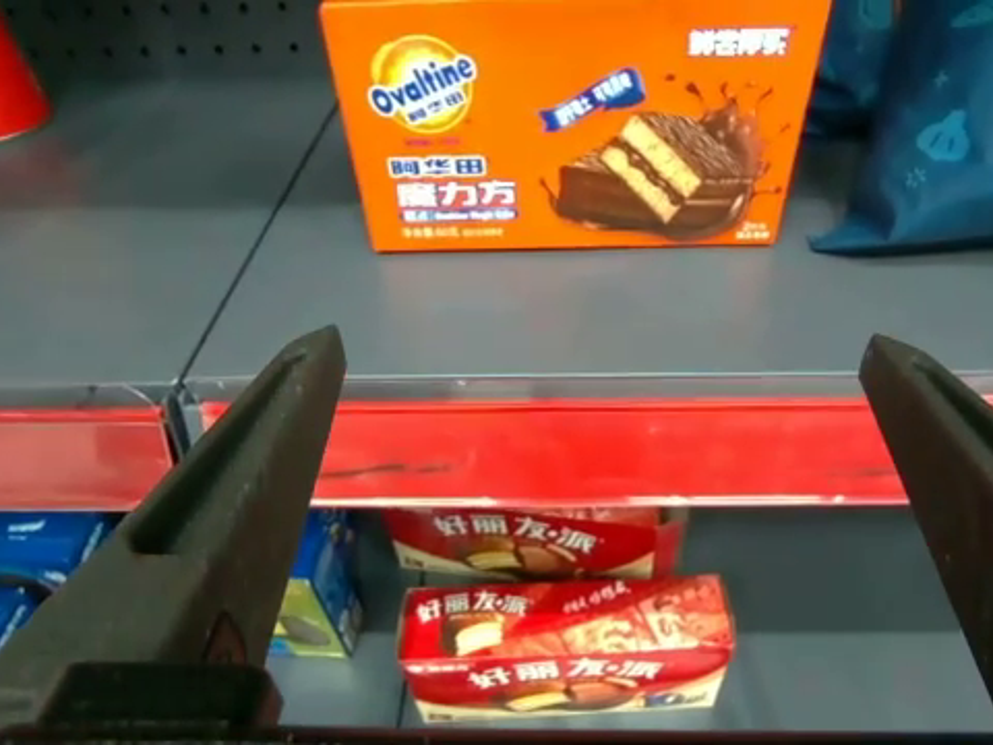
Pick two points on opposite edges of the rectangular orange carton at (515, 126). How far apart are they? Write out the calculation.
Actual size ~ 17.8 cm
Opposite edges: (344, 126), (801, 126)
Size in pixels = 801 - 344 = 457 px
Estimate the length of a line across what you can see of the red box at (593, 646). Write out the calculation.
Actual size ~ 24.0 cm
Opposite edges: (399, 656), (732, 640)
Size in pixels = sqrt((732 - 399)**2 + (656 - 640)**2) = 333 px
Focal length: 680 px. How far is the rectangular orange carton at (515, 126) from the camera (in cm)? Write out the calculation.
Depth = focal length * actual size / size in pixels = 680 * 17.8 / 457 = 26.5 cm
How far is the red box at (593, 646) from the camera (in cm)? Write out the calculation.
Depth = focal length * actual size / size in pixels = 680 * 24.0 / 333 = 49.0 cm
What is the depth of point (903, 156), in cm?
26.9
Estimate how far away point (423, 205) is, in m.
0.29
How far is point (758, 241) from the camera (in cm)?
29.8
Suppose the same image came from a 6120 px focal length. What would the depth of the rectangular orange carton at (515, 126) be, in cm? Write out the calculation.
Depth = focal length * actual size / size in pixels = 6120 * 17.8 / 457 = 238.4 cm
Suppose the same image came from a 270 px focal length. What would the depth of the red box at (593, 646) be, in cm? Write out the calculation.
Depth = focal length * actual size / size in pixels = 270 * 24.0 / 333 = 19.5 cm
